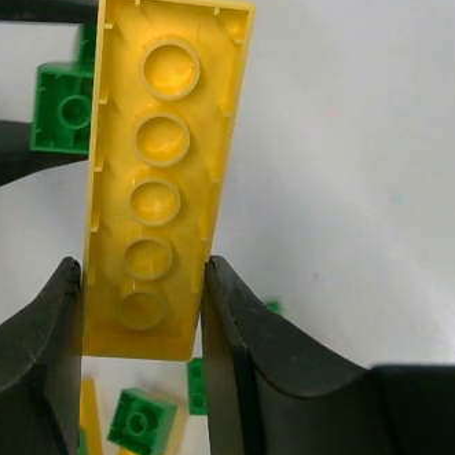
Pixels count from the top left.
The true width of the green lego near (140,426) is 35 mm.
